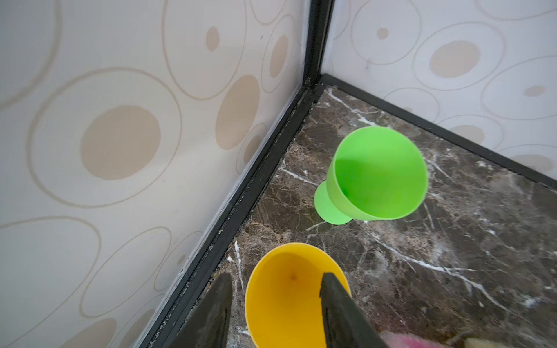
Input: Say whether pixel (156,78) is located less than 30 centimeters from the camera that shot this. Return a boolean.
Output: True
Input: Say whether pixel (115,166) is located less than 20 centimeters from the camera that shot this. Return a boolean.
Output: True
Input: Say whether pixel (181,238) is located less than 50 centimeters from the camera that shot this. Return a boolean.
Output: True
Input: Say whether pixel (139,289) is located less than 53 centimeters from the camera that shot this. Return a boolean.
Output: True
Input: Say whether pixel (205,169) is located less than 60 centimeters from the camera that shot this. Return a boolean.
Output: True
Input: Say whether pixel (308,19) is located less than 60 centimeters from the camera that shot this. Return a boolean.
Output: True
